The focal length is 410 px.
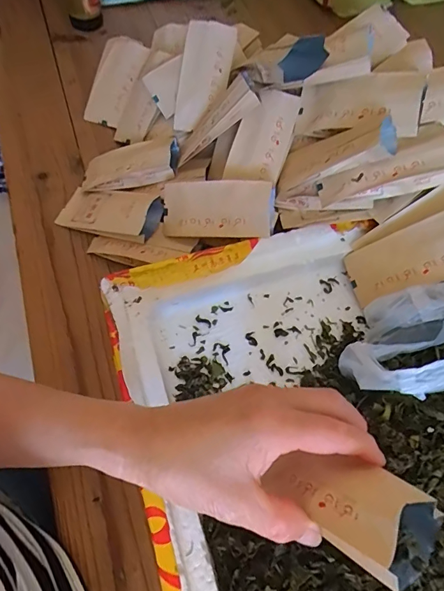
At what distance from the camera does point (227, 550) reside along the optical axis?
0.907 feet

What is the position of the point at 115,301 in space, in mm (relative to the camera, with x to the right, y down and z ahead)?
(-88, 5, 337)

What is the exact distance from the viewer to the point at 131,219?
40.6cm

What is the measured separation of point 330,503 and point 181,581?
10.9 centimetres

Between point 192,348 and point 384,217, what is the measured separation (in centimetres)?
20.8

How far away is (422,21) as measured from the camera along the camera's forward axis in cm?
62.2

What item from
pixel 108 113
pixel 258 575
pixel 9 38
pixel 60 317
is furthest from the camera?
pixel 9 38

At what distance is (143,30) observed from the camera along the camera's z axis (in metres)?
0.634

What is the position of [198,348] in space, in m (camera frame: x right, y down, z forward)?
(-0.021, 0.046, 0.351)

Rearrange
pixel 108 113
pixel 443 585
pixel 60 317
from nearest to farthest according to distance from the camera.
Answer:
pixel 443 585
pixel 60 317
pixel 108 113

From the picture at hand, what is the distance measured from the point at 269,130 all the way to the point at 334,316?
0.186m

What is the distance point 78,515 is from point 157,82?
1.403 feet

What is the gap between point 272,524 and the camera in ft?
0.706

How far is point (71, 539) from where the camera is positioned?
30.7 centimetres

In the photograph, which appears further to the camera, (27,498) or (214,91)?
(214,91)

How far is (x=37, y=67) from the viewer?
21.63 inches

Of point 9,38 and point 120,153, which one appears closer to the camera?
point 120,153

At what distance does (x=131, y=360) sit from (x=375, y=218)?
0.249 meters

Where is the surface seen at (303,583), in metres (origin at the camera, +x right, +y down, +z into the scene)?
(0.048, 0.169, 0.239)

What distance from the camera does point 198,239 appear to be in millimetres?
399

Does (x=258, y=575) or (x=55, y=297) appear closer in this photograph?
(x=258, y=575)

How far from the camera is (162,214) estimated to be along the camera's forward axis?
41.2cm

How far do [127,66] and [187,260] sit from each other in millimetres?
314
